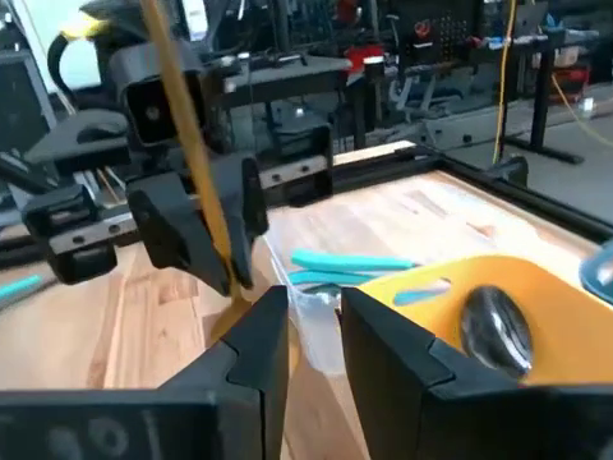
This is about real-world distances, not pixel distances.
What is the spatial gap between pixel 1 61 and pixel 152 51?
1819mm

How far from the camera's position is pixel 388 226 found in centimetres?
53.0

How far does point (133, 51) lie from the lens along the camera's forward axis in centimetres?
22.5

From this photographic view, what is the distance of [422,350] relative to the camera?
7.1 cm

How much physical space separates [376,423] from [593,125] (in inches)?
164.69

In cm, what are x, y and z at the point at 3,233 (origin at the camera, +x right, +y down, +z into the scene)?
(-48.8, 0.5, 63.1)

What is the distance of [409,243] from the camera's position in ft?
1.602

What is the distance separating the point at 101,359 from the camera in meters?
0.364

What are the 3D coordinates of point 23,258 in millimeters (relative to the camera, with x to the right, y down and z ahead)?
(-389, 39, 543)

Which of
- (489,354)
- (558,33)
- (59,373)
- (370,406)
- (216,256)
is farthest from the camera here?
(558,33)

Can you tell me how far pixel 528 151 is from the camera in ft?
10.349

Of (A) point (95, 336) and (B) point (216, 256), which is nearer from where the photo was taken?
(B) point (216, 256)

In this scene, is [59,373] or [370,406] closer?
[370,406]

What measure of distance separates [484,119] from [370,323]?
12.760ft

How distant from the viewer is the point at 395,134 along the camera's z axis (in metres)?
3.516

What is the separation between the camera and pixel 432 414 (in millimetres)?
58

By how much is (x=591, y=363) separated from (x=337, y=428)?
0.522ft
